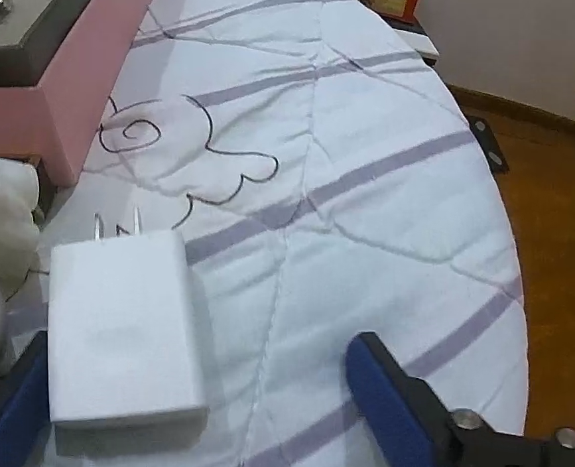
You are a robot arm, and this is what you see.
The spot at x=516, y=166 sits 1355 mm from the camera.
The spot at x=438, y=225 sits 151 mm from the camera.
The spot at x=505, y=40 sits 1208 mm from the camera.
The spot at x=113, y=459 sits 89 mm from the camera.
